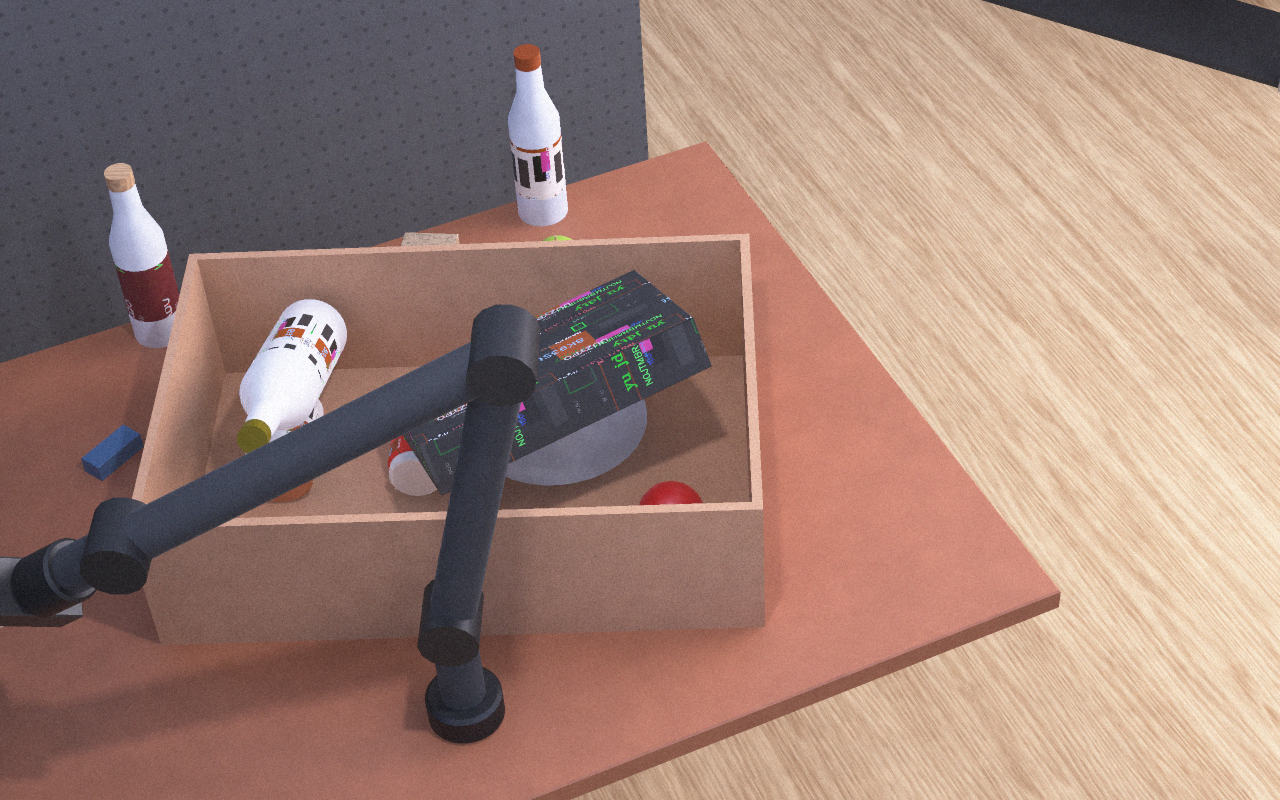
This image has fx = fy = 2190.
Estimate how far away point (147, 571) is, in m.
1.834
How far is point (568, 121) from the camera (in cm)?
289.7
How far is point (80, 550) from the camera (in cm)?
185.4
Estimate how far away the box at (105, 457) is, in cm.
236.1
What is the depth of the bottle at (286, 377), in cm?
216.0
